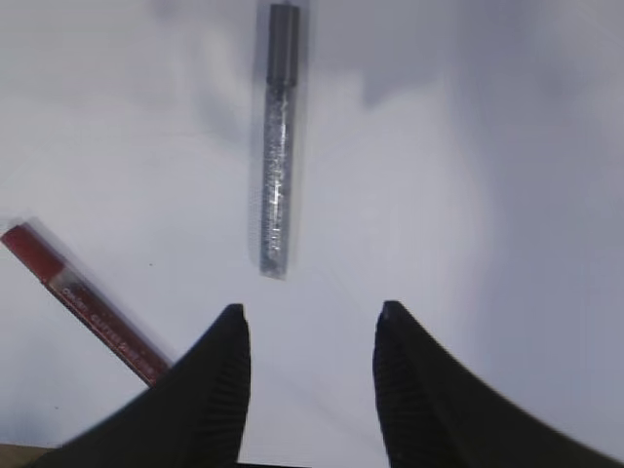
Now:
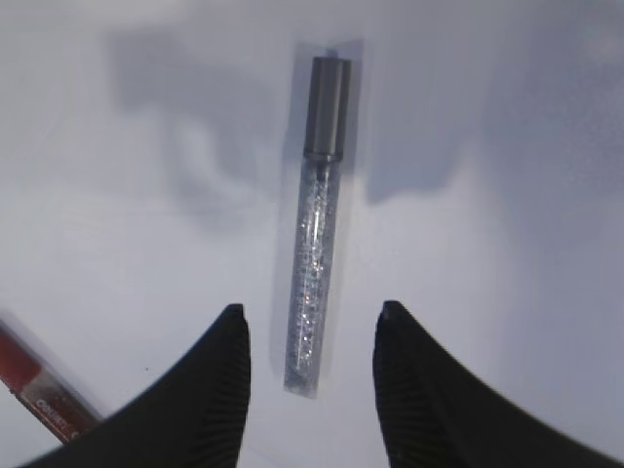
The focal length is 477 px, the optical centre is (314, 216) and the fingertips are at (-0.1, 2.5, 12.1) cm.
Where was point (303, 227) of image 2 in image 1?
[268, 138]
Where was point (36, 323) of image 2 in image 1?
[58, 227]
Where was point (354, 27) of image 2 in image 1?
out of view
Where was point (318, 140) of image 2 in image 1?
[276, 68]
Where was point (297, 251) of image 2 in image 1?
[264, 157]
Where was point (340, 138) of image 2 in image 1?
[294, 68]
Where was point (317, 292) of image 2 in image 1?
[282, 190]
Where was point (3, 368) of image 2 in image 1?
[33, 264]
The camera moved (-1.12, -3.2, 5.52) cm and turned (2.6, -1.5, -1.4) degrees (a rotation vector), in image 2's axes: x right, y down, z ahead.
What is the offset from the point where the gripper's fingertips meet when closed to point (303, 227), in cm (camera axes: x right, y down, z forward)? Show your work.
Match in image 1: (268, 138)
Lens distortion: small
Corrected for the turn = (268, 138) rotated by (-2.6, 1.5, 1.4) degrees = (282, 159)
Disparity in y = 159 - 227 = -68 px
Pixels from centre = 159 - 216 = -57 px
Depth = (focal length · move down - pixels from centre · move ahead) / disparity = (477 · (-3.2) - (-57) · 5.52) / (-68) = (-1526.4 - (-314.64)) / (-68) = -1211.76 / (-68) = 17.8 cm
Right of the camera = (x - centre x) · depth / focal length = (303 - 314) · 17.8 / 477 = -0.4 cm
Down from the camera = (y - centre y) · depth / focal length = (227 - 216) · 17.8 / 477 = 0.4 cm
Offset = (right, down, depth) - fingertips = (-0.4, 0.4, 17.8) - (-0.1, 2.5, 12.1) = (-0.3, -2.1, 5.7) cm
Between the fingers? no
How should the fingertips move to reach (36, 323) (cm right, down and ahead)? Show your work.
Match in image 1: (58, 227)
Lens distortion: small
Corrected for the turn = (58, 227) rotated by (-2.6, 1.5, 1.4) degrees = (73, 242)
Disparity in y = 242 - 323 = -81 px
Pixels from centre = 242 - 216 = 26 px
Depth = (focal length · move down - pixels from centre · move ahead) / disparity = (477 · (-3.2) - 26 · 5.52) / (-81) = (-1526.4 - 143.52) / (-81) = -1669.92 / (-81) = 20.6 cm
Right of the camera = (x - centre x) · depth / focal length = (36 - 314) · 20.6 / 477 = -12.0 cm
Down from the camera = (y - centre y) · depth / focal length = (323 - 216) · 20.6 / 477 = 4.6 cm
Offset = (right, down, depth) - fingertips = (-12.0, 4.6, 20.6) - (-0.1, 2.5, 12.1) = (-11.9, 2.1, 8.5) cm
Between the fingers? no
